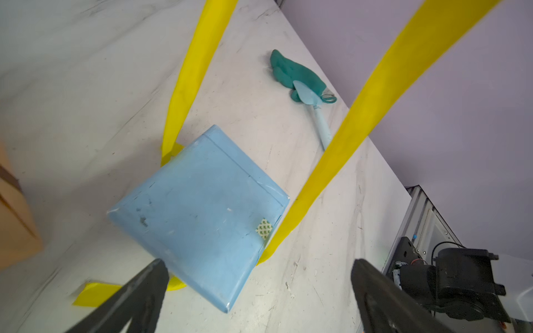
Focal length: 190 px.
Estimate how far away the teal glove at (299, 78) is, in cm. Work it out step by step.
Physical span: about 20.4 cm
Edge pixels: (270, 61), (336, 100)
Span in the image = sqrt((336 - 270)^2 + (100 - 61)^2) = 77 px
Depth = focal length * physical span / span in the image = 190 * 20.4 / 77 = 50.3 cm
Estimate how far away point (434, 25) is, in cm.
6.5
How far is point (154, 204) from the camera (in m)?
0.17
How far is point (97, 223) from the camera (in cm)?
21.0
